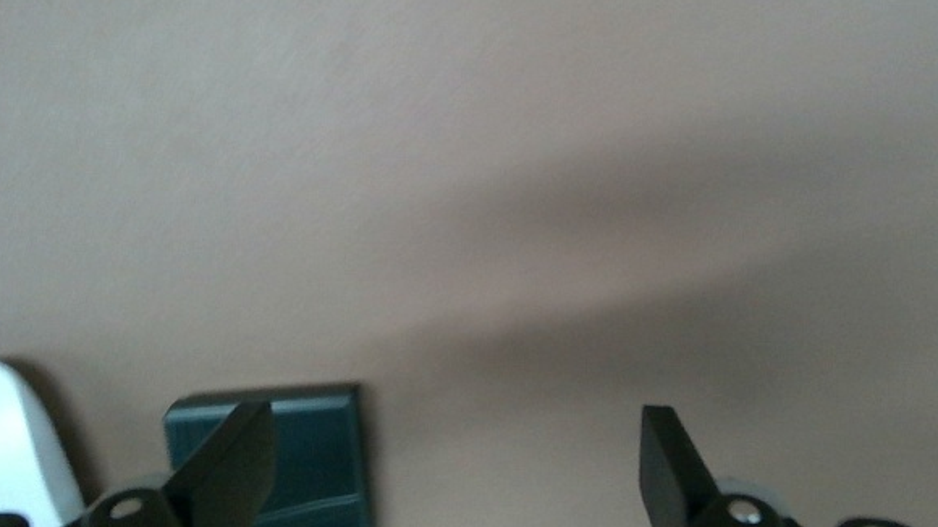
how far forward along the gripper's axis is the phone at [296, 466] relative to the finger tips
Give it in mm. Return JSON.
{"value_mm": 70}

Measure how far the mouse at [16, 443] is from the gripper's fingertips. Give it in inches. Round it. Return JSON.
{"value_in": 8}

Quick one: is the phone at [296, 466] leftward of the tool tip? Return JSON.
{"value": true}

